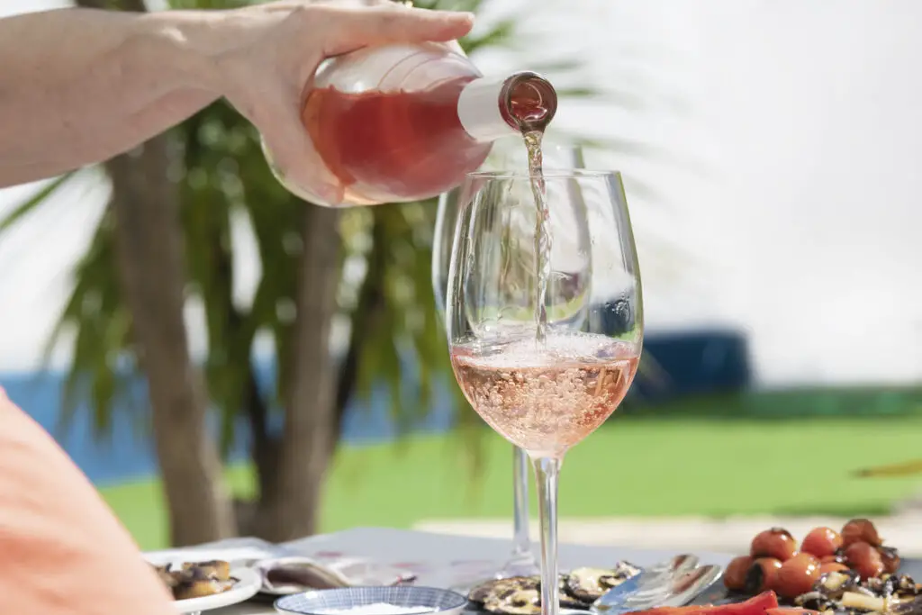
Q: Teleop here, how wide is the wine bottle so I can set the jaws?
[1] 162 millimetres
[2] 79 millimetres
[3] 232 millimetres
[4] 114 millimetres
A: 2
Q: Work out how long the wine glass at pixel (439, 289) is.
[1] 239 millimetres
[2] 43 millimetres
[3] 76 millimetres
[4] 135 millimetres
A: 1
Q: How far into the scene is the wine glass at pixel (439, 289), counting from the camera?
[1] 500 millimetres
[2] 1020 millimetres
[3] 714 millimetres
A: 2
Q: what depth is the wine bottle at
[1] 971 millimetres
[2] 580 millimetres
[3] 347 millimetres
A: 1
